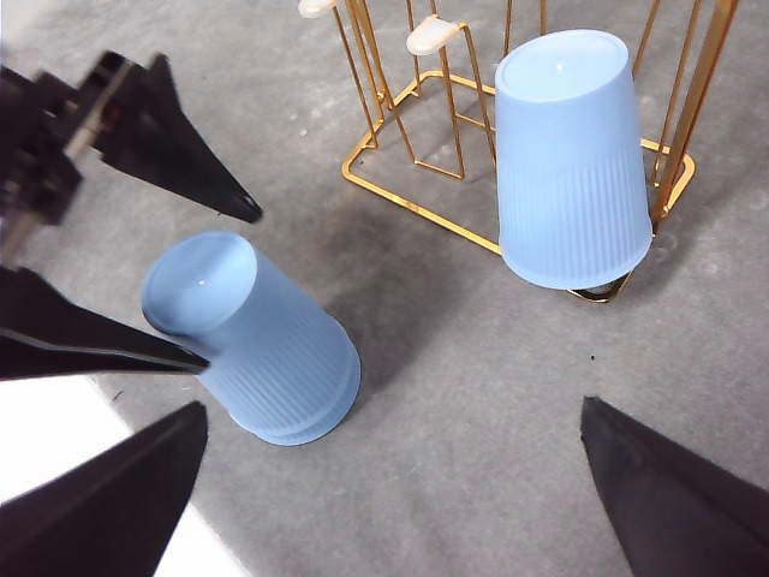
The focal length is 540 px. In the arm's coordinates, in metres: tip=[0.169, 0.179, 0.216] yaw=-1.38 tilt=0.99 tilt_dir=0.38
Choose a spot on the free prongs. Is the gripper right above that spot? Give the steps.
Free prongs: at (431, 34)
Where the gripper would land: (495, 551)
Error right in the picture ≈ 0.006 m (measured parallel to the ground, though from here the point appears left of the landing spot)
Error up in the picture ≈ 0.207 m
Picture right, in the arm's axes = (cos(yaw), sin(yaw)) = (cos(-1.38), sin(-1.38)) = (0.190, -0.982)
Picture up, in the arm's axes = (-sin(yaw), cos(yaw)) = (0.982, 0.190)
Move = error right × picture right + error up × picture up = 0.006 × (0.190, -0.982) + 0.207 × (0.982, 0.190) = (0.204, 0.033) m
New position = tip + move = (0.169, 0.179) + (0.204, 0.033) = (0.373, 0.212) m
Length of the move = √(0.204² + 0.033²) = 0.207 m
Lined up (within 0.02 m)? 0.207 ≥ 0.02, so no
